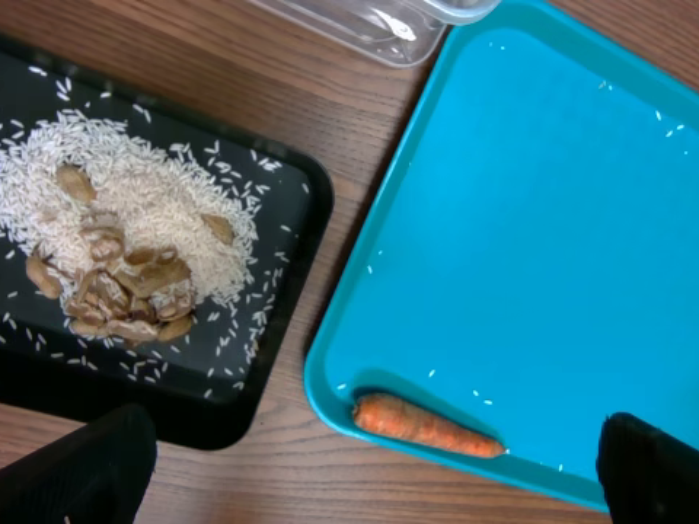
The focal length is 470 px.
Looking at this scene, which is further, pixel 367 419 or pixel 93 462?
pixel 367 419

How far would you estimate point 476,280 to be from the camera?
32.2cm

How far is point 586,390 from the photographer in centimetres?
35.3

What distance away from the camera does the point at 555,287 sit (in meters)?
0.330

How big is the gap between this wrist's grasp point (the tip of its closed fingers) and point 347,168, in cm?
22.4

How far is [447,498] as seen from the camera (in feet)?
1.196

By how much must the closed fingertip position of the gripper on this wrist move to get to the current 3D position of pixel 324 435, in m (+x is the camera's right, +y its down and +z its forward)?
(-0.023, 0.091, 0.245)

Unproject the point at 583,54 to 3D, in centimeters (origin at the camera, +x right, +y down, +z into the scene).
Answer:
(14.8, -13.1, 28.9)

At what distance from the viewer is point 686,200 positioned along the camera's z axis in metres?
0.326

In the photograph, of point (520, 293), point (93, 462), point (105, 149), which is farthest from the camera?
point (520, 293)

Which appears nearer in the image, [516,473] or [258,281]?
[258,281]

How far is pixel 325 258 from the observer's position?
1.017ft

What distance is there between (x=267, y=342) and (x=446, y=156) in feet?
0.549

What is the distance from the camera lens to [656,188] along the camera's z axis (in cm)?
32.1

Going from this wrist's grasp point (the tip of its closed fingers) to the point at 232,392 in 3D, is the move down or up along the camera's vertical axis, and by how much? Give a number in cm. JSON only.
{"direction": "down", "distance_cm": 5.3}

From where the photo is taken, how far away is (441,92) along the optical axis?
0.290 m

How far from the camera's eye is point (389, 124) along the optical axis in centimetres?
29.4

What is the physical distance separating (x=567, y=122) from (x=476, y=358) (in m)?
0.173

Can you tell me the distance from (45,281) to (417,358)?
9.35 inches

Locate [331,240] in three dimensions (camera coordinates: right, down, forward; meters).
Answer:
(-0.011, -0.014, 0.308)

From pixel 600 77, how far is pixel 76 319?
366 mm

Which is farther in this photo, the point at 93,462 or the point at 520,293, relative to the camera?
the point at 520,293

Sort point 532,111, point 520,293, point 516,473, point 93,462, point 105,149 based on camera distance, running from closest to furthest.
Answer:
point 93,462, point 105,149, point 532,111, point 520,293, point 516,473

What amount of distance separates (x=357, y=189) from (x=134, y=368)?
18.3cm

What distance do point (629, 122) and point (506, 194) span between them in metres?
0.099

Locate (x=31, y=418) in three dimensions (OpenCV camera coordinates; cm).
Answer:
(-20.4, 10.0, 31.3)

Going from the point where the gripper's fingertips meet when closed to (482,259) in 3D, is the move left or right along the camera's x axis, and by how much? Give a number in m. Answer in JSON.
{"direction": "right", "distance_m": 0.086}
